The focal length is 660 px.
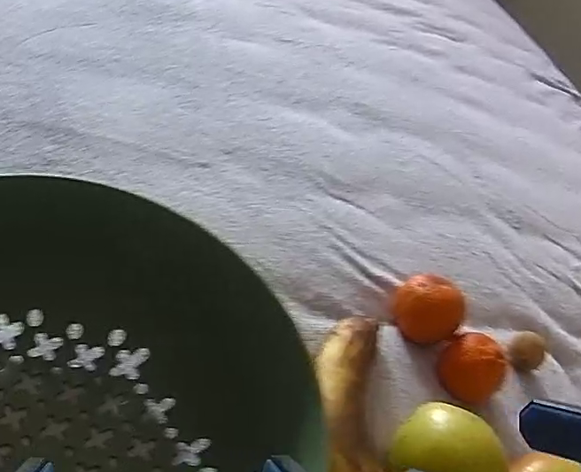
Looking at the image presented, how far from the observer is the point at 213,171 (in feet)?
1.499

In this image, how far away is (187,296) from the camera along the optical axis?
0.290 meters

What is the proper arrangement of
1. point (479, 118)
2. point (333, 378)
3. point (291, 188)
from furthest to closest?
1. point (479, 118)
2. point (291, 188)
3. point (333, 378)

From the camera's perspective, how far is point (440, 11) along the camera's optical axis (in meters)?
1.056

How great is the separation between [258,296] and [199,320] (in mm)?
34

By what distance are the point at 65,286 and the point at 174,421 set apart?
3.22 inches

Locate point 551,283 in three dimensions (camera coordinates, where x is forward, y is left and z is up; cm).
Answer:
(55.5, -23.3, -3.6)

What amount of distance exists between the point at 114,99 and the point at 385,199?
0.221 metres

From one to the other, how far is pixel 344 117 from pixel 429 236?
0.149 meters

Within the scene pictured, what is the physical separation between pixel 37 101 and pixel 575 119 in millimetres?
866

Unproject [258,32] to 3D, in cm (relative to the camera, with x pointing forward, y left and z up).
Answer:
(66.3, 2.7, 21.0)

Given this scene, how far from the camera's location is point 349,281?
16.91 inches

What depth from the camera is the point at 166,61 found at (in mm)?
544

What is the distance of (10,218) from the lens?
264mm

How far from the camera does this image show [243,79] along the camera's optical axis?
57.1cm

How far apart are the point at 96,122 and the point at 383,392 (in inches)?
10.29

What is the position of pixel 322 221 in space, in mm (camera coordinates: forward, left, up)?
(463, -23, 10)

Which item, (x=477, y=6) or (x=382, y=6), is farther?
(x=477, y=6)

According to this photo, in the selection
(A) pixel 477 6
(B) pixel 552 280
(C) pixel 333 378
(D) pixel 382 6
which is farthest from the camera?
(A) pixel 477 6

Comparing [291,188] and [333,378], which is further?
[291,188]

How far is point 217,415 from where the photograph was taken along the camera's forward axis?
0.287 metres

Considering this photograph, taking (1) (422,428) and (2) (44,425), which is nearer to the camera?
(2) (44,425)

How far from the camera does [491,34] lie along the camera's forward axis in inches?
43.98
